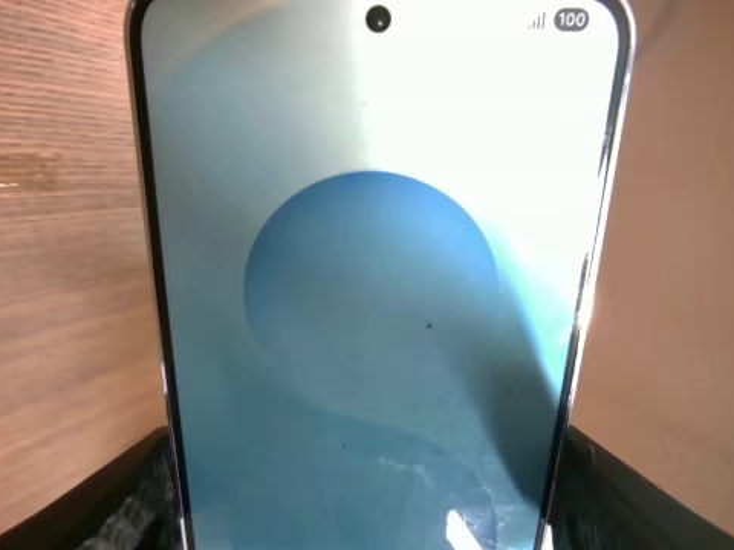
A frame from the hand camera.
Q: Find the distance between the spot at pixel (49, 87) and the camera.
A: 0.185 m
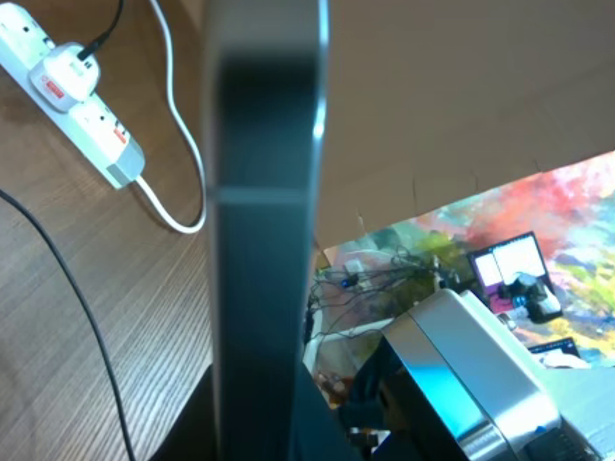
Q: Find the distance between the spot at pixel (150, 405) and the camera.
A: 0.440 m
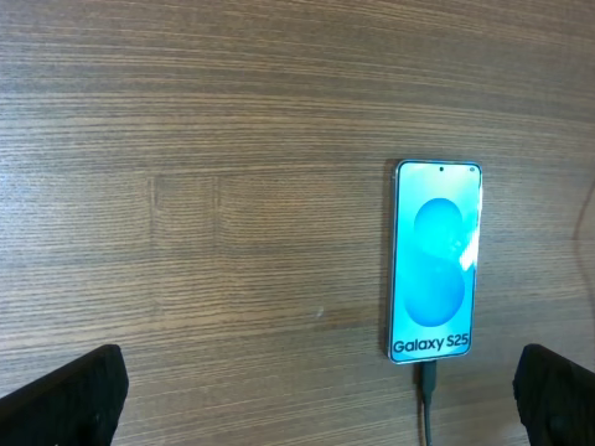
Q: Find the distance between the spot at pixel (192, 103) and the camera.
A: 0.244 m
